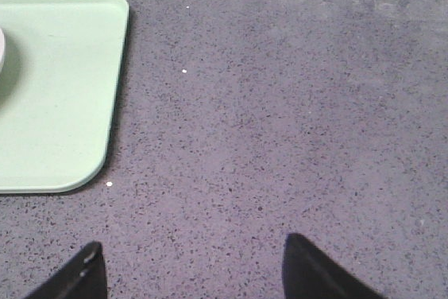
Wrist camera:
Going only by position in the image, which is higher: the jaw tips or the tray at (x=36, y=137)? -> the tray at (x=36, y=137)
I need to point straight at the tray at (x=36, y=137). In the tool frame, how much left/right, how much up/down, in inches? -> left by 5.4 inches, then down by 1.1 inches
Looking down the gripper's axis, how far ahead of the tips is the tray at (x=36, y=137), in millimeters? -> 220 millimeters
